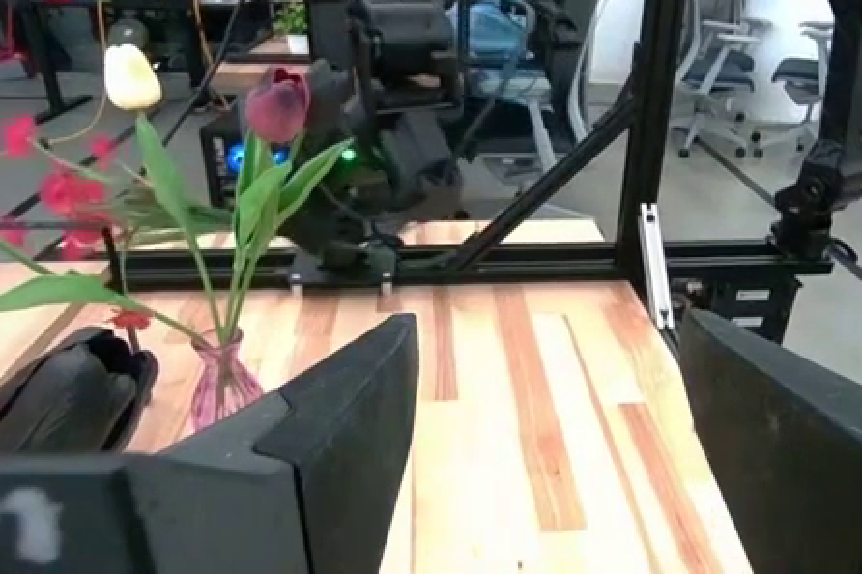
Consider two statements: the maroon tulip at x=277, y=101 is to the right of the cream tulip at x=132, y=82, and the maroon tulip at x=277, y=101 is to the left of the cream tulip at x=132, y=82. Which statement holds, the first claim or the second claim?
the first claim
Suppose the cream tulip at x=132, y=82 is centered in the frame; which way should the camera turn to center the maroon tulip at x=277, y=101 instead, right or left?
right
